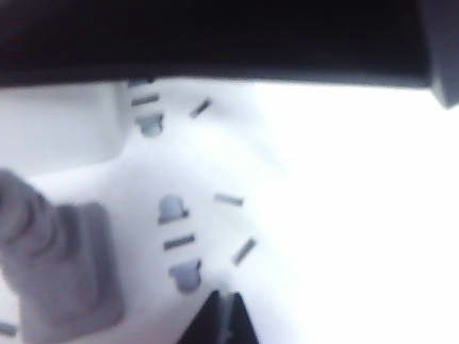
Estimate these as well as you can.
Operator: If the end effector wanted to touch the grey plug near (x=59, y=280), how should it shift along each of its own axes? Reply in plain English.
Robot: The move is 3.2 cm left, 0.5 cm up and 0.0 cm back.
